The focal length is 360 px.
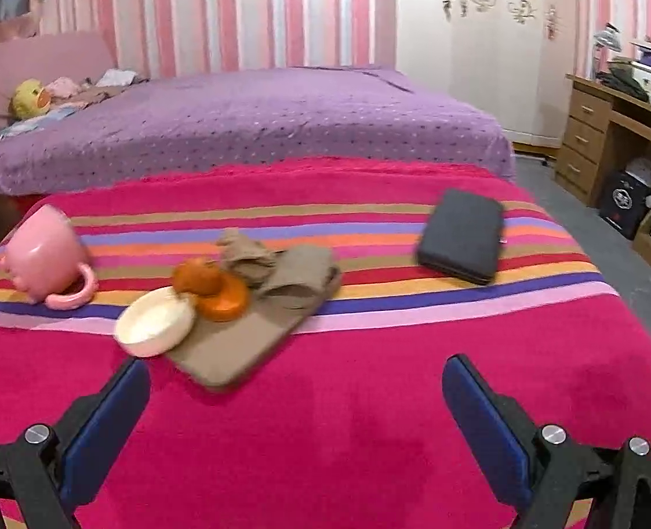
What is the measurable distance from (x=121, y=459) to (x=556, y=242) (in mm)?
460

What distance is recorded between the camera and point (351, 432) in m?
0.191

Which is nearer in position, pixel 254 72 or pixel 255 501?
pixel 255 501

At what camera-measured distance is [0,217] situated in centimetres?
93.6

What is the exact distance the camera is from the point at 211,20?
7.361 feet

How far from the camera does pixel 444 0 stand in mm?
1806

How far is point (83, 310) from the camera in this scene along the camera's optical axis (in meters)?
0.255

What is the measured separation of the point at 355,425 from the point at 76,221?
1.257ft

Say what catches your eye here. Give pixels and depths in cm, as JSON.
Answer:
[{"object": "black case", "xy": [462, 236], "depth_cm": 33.8}, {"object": "pink mug", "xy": [48, 256], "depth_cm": 23.8}, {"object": "orange fruit", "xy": [197, 275], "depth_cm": 24.2}, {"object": "striped red blanket", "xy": [352, 442], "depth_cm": 18.5}, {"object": "brown board", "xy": [248, 337], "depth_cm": 24.6}, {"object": "orange lid", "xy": [226, 300], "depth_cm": 25.8}]

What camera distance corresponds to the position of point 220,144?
933 millimetres

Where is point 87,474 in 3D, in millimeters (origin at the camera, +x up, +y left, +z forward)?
(-50, 54, 60)

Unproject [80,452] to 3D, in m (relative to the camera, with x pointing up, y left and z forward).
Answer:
(-0.044, 0.055, 0.060)

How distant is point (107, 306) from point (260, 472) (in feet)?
0.633

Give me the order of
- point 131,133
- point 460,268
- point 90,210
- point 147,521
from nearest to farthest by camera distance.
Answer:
point 147,521 → point 460,268 → point 90,210 → point 131,133

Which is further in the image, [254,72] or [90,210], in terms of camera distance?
[254,72]

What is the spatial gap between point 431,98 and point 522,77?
163.9cm

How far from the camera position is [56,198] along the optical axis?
15.51 inches

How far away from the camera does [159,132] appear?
0.915 metres
